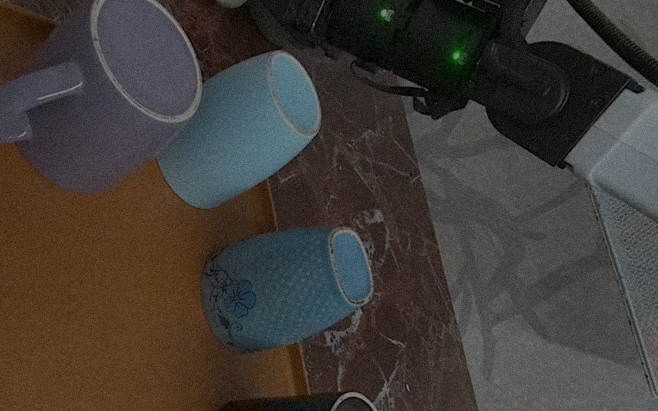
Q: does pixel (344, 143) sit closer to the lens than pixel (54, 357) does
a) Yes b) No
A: b
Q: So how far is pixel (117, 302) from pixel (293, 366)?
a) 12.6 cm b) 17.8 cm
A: b
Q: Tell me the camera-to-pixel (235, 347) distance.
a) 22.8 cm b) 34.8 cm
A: b
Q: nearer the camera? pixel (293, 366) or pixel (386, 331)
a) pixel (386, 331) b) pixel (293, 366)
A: b
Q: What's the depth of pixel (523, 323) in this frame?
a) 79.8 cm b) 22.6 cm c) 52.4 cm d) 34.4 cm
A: a
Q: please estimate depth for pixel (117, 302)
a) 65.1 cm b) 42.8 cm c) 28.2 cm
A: c
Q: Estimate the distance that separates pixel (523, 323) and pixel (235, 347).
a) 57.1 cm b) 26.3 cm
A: a
